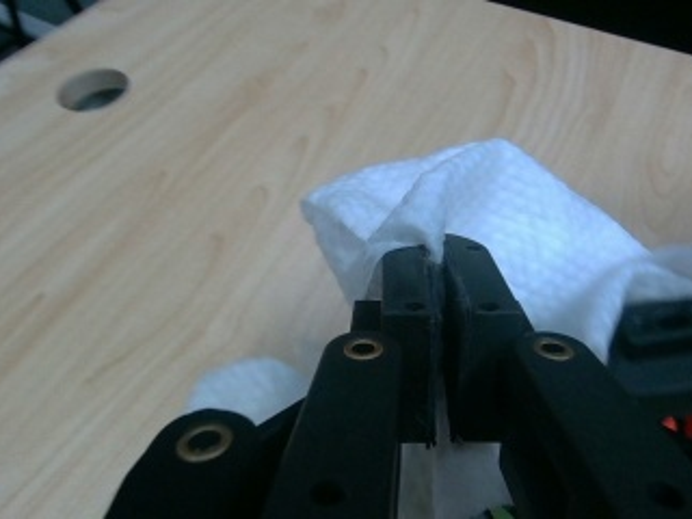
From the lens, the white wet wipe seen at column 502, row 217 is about 5.3 in away.
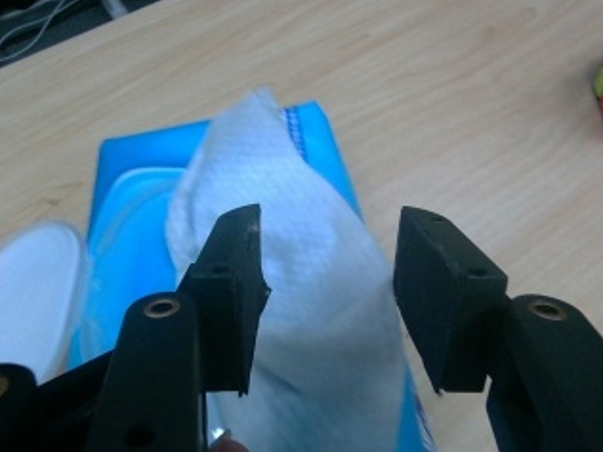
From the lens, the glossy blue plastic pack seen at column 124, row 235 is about 6.2 in away.
